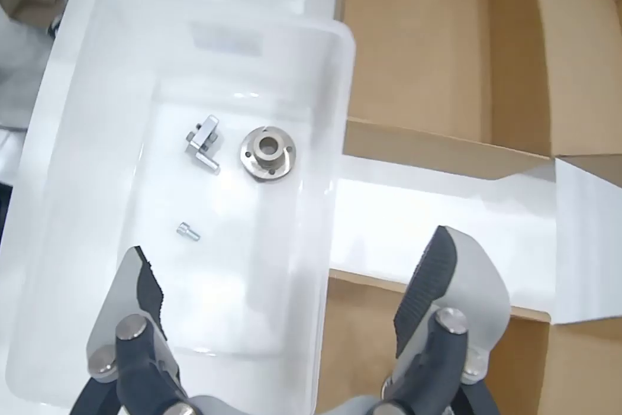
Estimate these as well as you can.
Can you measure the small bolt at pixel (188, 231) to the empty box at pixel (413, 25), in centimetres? 35.3 cm
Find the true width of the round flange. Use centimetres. 5.7 cm
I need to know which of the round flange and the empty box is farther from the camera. the empty box
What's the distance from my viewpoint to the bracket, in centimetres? 28.5 cm
